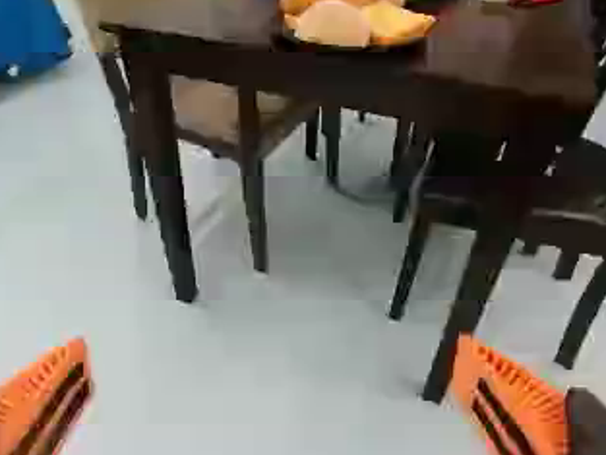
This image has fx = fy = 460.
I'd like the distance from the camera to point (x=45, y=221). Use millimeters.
1449 mm
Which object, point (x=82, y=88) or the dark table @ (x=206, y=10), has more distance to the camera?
point (x=82, y=88)
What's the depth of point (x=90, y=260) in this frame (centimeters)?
131.3 cm
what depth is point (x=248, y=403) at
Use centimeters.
97.9 cm
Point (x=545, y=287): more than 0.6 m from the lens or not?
yep
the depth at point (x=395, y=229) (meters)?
1.460 m
